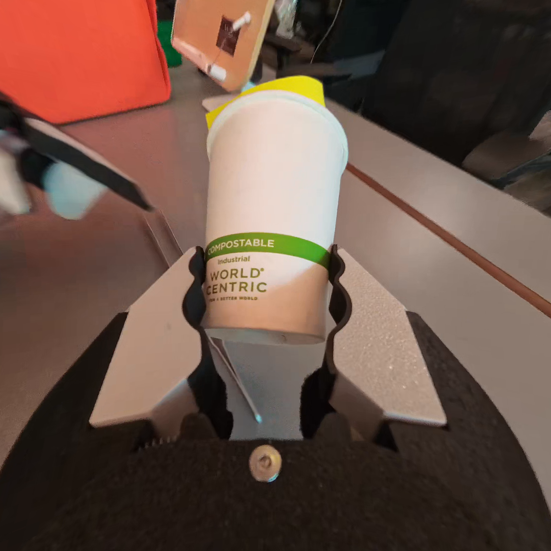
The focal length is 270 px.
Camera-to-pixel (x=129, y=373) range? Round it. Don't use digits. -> seven centimetres
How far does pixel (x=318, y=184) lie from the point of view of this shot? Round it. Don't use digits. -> thirteen centimetres
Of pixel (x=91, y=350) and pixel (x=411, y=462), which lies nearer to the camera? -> pixel (x=411, y=462)
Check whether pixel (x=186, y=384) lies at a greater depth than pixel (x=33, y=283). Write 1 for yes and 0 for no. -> 0
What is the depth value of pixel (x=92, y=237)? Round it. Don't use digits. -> thirty-three centimetres
